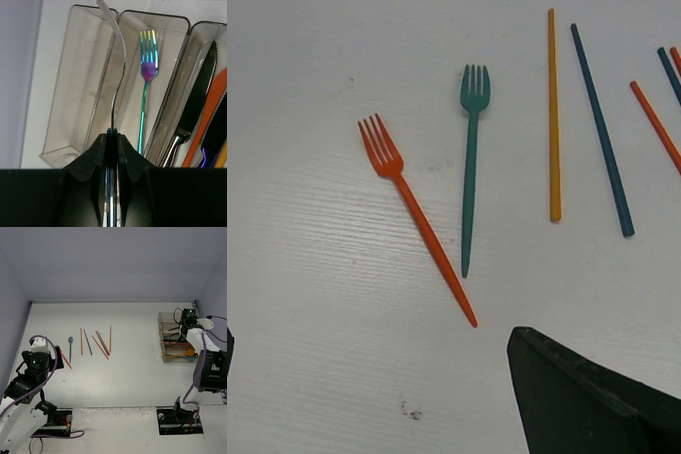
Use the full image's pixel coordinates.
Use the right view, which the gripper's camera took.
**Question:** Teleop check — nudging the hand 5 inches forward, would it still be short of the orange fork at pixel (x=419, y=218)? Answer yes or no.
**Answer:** Yes

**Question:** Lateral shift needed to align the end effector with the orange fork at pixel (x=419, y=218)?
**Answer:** Close to 1.1 inches right.

